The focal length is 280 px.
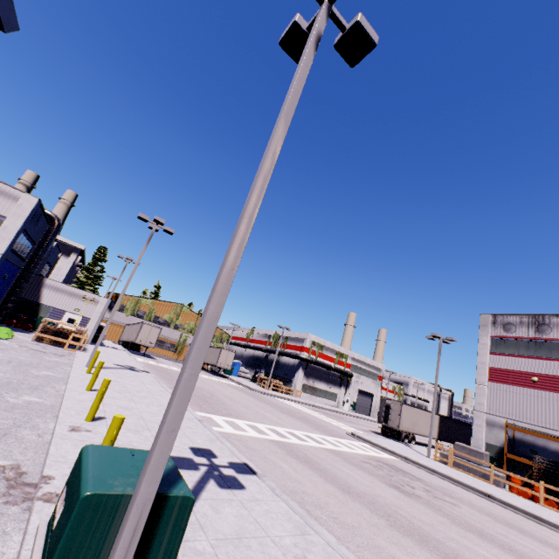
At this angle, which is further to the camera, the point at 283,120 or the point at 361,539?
the point at 361,539

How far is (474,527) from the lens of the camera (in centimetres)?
999

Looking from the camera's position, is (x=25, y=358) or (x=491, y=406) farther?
(x=491, y=406)

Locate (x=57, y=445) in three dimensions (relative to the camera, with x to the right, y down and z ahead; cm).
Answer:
(-486, 364, 611)

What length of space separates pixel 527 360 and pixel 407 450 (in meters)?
14.6

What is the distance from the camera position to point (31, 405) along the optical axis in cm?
833

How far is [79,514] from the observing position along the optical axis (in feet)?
9.64

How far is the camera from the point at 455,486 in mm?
16156

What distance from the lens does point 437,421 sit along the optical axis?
32.7 meters

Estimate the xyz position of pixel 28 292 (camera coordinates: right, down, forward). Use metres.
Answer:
(-24.41, 1.23, 27.17)

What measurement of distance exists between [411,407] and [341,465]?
21789mm

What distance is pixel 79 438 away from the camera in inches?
269

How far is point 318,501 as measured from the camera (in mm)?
8109

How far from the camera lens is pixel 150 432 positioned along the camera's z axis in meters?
8.70

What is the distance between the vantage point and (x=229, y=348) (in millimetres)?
73688

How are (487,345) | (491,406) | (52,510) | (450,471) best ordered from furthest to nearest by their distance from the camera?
(487,345), (491,406), (450,471), (52,510)

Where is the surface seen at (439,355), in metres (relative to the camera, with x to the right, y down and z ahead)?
(14.21, 6.70, 24.78)

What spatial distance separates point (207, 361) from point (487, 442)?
36.7 m

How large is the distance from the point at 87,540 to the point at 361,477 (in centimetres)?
1204

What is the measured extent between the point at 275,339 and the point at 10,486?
5420 centimetres

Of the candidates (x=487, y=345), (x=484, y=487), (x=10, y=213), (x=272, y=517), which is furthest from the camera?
(x=487, y=345)

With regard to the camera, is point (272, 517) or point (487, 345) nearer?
point (272, 517)

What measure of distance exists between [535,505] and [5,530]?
2452cm
